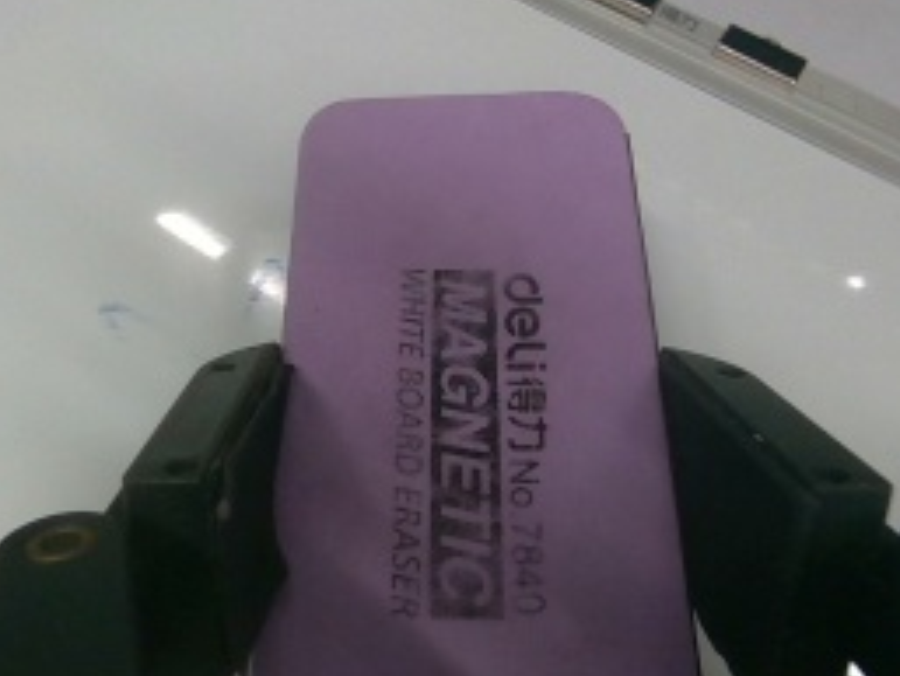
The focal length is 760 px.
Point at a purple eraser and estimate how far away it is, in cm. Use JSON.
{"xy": [478, 656], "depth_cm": 7.6}
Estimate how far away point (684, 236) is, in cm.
14.4
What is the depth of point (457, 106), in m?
0.102
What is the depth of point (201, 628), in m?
0.071
